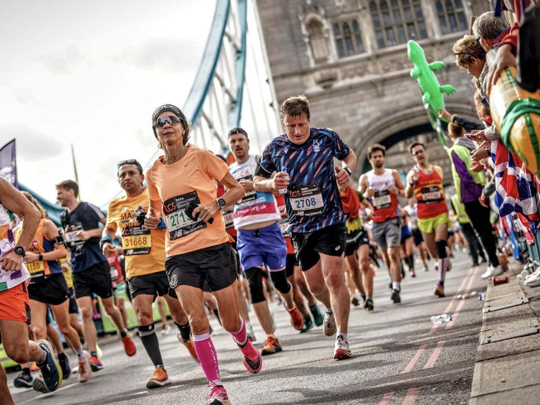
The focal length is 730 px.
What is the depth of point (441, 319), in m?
6.38
